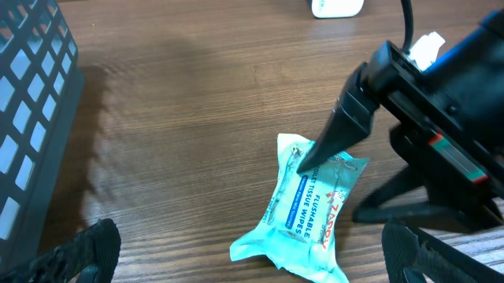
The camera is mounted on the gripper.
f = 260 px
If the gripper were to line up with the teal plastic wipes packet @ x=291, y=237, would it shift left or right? right
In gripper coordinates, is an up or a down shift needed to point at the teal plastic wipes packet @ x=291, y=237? down
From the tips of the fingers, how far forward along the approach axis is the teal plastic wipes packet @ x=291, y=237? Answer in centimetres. 5.5
